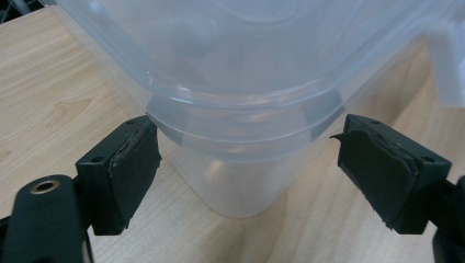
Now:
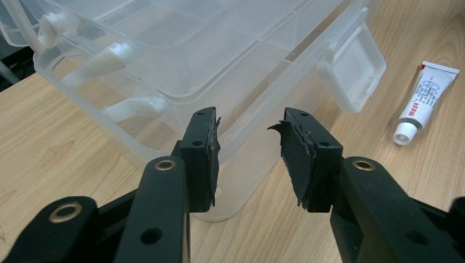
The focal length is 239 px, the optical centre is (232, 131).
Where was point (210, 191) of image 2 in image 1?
on the gripper
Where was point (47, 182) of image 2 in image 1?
[51, 148]
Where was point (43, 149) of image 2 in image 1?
[50, 103]
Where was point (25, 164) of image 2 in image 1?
[26, 120]
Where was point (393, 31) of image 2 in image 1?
out of view
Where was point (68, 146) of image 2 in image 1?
[82, 105]
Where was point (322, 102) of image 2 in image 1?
[424, 104]
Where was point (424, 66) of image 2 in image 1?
out of view
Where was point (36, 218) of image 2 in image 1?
on the gripper
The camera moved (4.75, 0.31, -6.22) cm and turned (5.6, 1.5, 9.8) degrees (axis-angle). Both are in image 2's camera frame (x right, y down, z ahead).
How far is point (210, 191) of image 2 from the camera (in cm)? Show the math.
Match in image 1: it moves with the camera, so can't triangulate
Estimated depth: about 8.5 cm
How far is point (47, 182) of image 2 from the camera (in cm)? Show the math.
Match in image 1: (51, 148)
Lens distortion: small
With the camera's turn undone = (51, 148) rotated by (-5.6, -1.5, -9.8) degrees = (45, 205)
Disparity in y = 205 - 182 = 23 px
Pixels from centre = 205 - 131 = 74 px
Depth = (focal length * move down - pixels from centre * move ahead) / disparity = (239 * 0.31 - 74 * (-6.22)) / 23 = (74.09 - (-460.28)) / 23 = 534.37 / 23 = 23.2 cm
